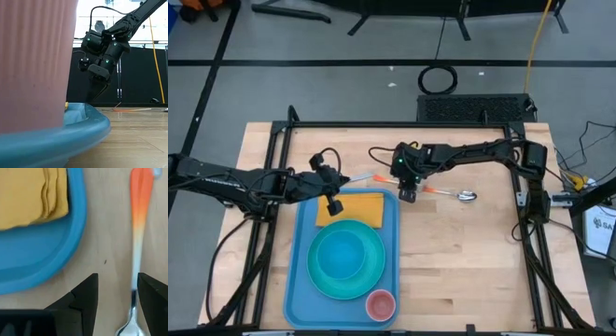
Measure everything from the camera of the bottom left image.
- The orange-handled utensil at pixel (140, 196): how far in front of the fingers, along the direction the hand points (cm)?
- In the gripper's forward direction, the gap from the tips to the orange-handled utensil at pixel (140, 196) measures 5.2 centimetres.
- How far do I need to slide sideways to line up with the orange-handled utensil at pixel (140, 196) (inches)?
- The sideways correction needed to align the end effector with the orange-handled utensil at pixel (140, 196) is 0.9 inches right.
